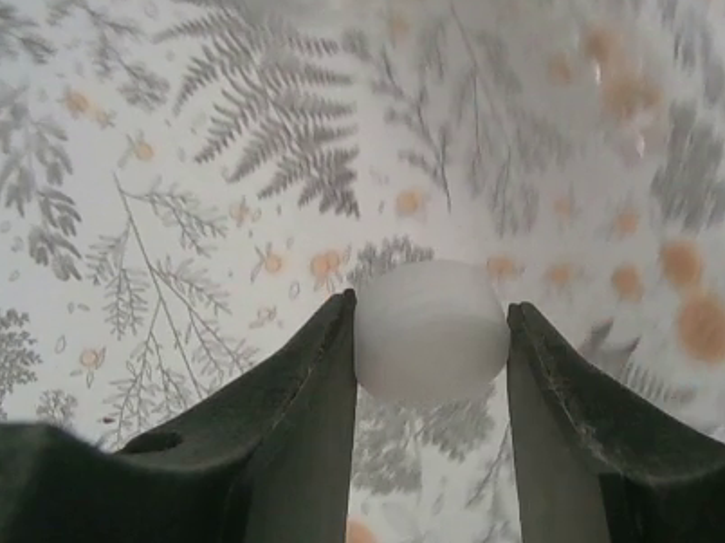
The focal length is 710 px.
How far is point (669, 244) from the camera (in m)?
0.43
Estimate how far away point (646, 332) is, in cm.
41.1
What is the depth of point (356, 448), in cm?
35.4
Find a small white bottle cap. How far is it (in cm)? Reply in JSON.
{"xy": [430, 338], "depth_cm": 14.0}
